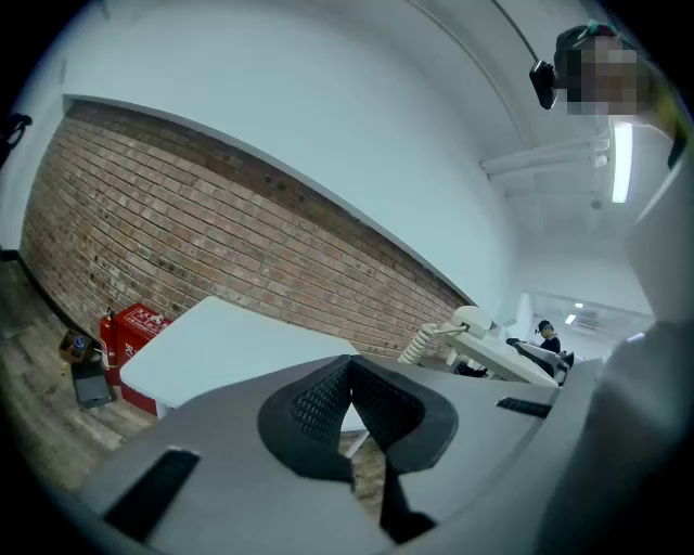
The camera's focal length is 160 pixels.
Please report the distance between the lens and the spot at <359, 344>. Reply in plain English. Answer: About 1.014 m from the camera.
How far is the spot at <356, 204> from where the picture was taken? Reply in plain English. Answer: Around 0.725 m.
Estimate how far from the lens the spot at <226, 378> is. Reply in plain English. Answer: Approximately 0.315 m.
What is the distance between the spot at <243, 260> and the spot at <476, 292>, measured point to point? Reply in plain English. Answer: It's about 1.882 m.
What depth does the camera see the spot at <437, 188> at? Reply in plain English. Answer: Approximately 0.939 m.
